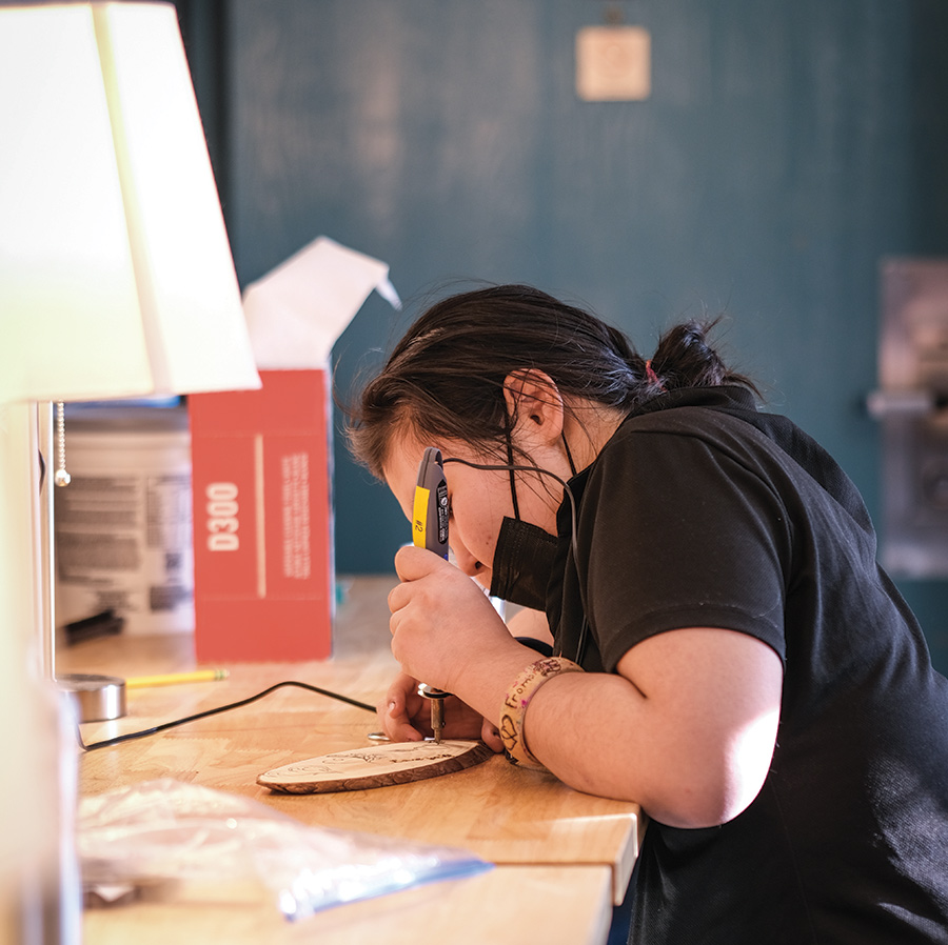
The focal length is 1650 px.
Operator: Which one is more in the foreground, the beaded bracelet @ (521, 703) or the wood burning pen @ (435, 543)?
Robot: beaded bracelet
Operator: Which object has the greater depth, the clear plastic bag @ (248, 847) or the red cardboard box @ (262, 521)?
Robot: red cardboard box
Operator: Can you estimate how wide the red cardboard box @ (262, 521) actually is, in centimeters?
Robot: 12.6
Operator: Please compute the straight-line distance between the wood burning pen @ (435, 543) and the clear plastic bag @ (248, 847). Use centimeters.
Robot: 38.9
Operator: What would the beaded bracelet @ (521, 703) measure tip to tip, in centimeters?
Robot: 6.8
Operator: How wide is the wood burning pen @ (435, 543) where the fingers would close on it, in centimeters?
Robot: 2.4
